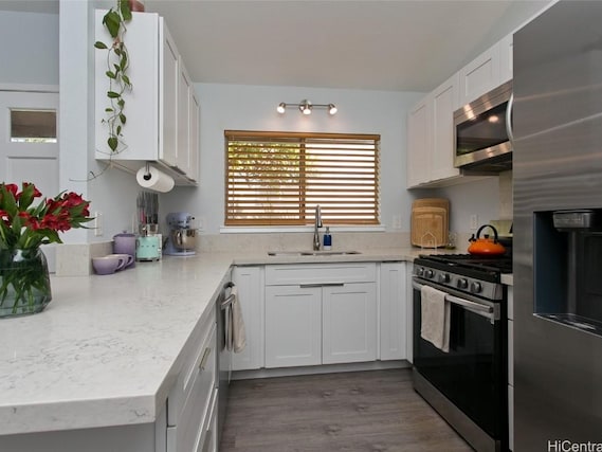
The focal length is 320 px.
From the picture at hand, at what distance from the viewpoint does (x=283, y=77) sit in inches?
110

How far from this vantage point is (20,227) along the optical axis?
2.58 feet

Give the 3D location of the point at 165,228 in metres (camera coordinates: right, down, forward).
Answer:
(-1.20, 0.02, 2.85)

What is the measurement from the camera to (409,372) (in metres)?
2.51

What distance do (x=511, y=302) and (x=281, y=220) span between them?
189cm

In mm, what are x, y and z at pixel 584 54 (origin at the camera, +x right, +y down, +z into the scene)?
(879, -531, 1022)

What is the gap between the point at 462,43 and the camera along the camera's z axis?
8.45 ft

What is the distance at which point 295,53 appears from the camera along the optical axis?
2.57 m

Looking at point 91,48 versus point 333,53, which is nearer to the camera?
point 91,48

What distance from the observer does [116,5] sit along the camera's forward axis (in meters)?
1.68

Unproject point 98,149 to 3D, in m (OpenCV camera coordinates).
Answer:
(-0.98, -0.37, 1.56)

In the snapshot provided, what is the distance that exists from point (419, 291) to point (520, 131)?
121cm

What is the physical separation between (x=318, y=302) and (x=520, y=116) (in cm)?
166

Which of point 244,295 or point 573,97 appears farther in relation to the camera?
point 244,295

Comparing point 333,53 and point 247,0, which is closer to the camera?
point 247,0

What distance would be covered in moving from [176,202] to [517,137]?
2469 mm

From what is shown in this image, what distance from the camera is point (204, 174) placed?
9.29 ft

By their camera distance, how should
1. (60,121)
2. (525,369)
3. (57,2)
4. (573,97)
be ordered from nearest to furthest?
(573,97), (525,369), (60,121), (57,2)

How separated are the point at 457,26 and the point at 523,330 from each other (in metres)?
2.23

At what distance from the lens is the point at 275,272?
2347mm

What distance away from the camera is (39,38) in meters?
2.12

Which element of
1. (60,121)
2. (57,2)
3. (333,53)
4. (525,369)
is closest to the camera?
(525,369)

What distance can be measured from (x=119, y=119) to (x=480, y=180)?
247cm
